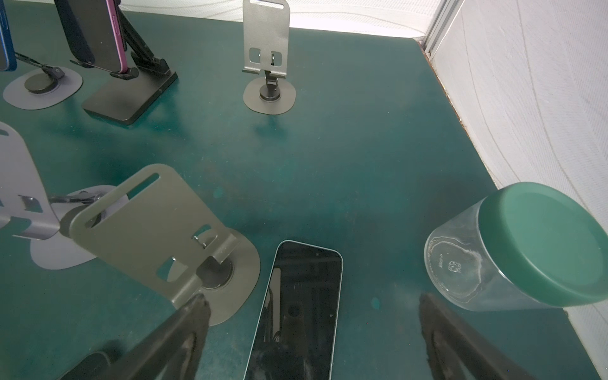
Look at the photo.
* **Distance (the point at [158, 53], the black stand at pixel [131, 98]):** 12 centimetres
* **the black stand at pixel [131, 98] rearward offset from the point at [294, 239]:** 6 centimetres
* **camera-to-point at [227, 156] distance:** 28 centimetres
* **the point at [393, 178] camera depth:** 30 centimetres
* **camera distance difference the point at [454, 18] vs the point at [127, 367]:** 41 centimetres
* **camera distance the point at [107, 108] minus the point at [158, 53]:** -8 centimetres
